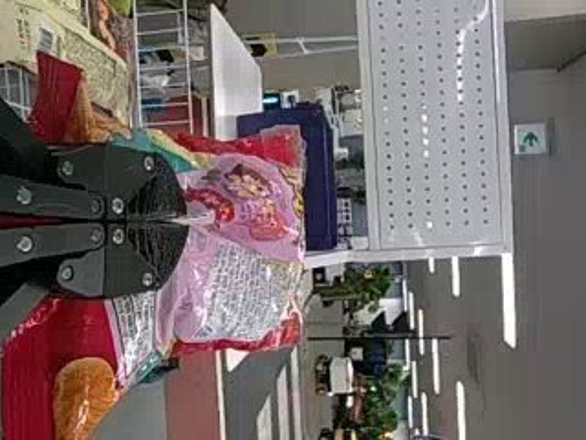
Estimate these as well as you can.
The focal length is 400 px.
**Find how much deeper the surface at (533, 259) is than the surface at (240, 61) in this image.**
161 centimeters

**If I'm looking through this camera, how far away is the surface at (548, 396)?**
305 centimeters

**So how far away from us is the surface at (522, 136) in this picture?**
286 centimeters

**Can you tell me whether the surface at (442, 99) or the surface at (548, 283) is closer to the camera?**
the surface at (442, 99)

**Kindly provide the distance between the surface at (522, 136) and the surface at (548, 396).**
209 centimeters

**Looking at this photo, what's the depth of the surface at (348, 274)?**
907 centimeters

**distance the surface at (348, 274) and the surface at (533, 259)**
600 centimeters

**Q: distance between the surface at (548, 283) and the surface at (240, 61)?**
285 centimeters

